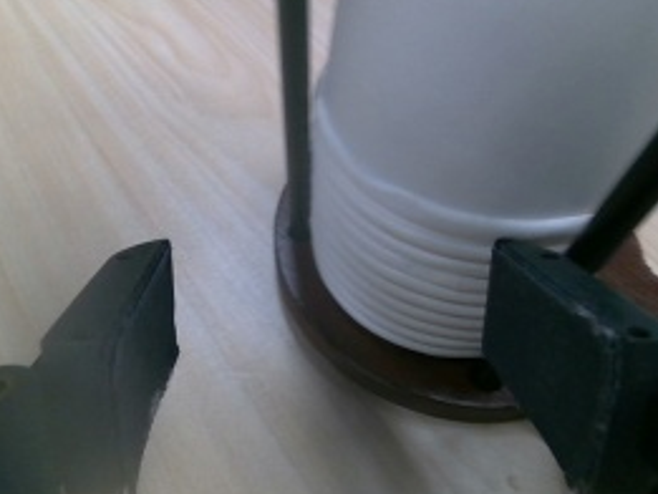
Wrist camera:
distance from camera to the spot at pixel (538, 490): 13.8 cm.
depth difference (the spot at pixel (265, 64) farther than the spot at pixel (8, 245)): 5.9 cm.
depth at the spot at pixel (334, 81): 11.9 cm.
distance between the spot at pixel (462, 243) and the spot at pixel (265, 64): 16.0 cm.
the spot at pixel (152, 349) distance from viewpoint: 8.4 cm.
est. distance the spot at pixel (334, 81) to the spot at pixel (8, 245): 12.3 cm.
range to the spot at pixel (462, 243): 9.8 cm.
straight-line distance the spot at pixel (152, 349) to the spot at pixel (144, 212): 10.6 cm.
